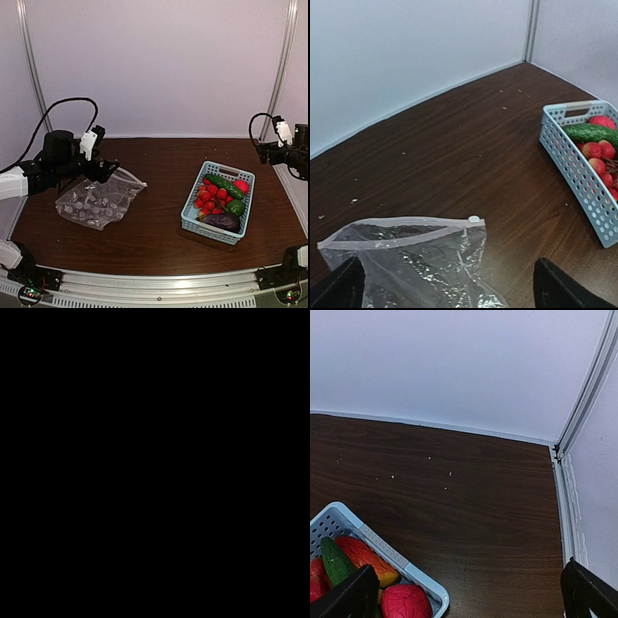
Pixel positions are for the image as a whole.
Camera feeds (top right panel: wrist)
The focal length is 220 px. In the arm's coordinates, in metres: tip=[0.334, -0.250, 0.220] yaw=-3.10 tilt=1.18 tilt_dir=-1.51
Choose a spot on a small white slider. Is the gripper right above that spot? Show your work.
Small white slider: at (474, 219)
Where the gripper would land: (455, 306)
Offset right in the picture ≈ 0.029 m
Offset up in the picture ≈ 0.126 m
Picture right, in the arm's axes = (cos(yaw), sin(yaw)) = (cos(-3.10), sin(-3.10)) = (-0.999, -0.042)
Picture up, in the arm's axes = (-sin(yaw), cos(yaw)) = (0.042, -0.999)
Move = offset right × picture right + offset up × picture up = 0.029 × (-0.999, -0.042) + 0.126 × (0.042, -0.999) = (-0.024, -0.127) m
Target = tip + move = (0.334, -0.250) + (-0.024, -0.127) = (0.310, -0.377) m
Length of the move = √((-0.024)² + (-0.127)²) = 0.129 m
Lined up (within 0.02 m)? 0.129 ≥ 0.02, so no
